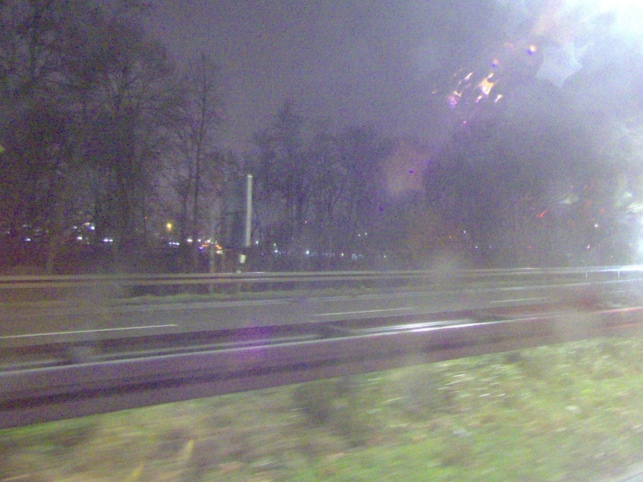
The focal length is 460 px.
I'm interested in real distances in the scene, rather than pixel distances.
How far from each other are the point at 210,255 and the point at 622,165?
3894 cm

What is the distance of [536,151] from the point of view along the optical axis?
1049 inches

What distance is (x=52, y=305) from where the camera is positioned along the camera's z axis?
11.4 meters

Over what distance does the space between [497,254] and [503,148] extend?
21.6ft

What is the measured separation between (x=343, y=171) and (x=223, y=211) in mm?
24939

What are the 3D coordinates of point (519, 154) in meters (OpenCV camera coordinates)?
(11.99, -5.07, 27.27)

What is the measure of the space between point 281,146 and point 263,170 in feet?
11.4

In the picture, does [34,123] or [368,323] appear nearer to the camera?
[368,323]

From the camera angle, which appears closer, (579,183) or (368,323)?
(368,323)

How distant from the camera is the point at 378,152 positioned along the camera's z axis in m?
45.4

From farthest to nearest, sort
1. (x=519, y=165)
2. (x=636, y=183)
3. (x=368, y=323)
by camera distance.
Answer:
(x=636, y=183) > (x=519, y=165) > (x=368, y=323)

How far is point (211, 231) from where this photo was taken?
1455cm

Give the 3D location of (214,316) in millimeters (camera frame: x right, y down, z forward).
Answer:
(-2184, 1495, 9579)

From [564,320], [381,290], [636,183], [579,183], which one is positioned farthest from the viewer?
[636,183]

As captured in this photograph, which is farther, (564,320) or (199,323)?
(199,323)

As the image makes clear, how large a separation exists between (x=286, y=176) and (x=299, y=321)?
32554 mm

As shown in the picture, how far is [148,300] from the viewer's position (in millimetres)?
12441

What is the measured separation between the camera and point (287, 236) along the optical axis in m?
18.9

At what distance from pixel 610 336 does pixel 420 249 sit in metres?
18.2

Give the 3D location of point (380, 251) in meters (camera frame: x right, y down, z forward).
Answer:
(3.08, 0.53, 23.83)

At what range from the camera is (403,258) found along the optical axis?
2332cm

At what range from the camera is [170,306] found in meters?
12.6

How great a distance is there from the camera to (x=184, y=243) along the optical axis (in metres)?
17.5
